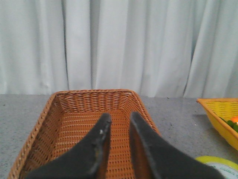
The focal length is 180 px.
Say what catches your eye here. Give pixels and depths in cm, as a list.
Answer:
- tape (219,164): 32.1 cm
- brown basket (93,92): 54.0 cm

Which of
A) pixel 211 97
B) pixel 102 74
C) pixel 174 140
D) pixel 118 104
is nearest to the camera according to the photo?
pixel 174 140

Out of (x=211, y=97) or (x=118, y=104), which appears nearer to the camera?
(x=118, y=104)

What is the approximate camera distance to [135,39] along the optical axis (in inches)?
24.36

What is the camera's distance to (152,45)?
0.65 m

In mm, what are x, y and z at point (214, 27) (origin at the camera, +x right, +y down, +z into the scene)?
(319, -184, 620)

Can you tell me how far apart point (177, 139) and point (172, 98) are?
0.835 feet

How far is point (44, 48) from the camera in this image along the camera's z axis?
60.1 cm

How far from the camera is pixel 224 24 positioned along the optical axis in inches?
25.43

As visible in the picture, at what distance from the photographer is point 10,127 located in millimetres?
468

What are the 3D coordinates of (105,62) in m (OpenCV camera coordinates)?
(-0.046, -0.069, 0.632)

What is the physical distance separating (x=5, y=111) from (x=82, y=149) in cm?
57.6

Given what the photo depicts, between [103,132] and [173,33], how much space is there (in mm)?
573

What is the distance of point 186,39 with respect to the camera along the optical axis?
615mm

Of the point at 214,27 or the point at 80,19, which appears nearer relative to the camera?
the point at 80,19

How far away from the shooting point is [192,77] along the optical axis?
2.189ft

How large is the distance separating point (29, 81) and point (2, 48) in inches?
5.18

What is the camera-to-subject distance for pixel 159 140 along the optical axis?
0.08 meters
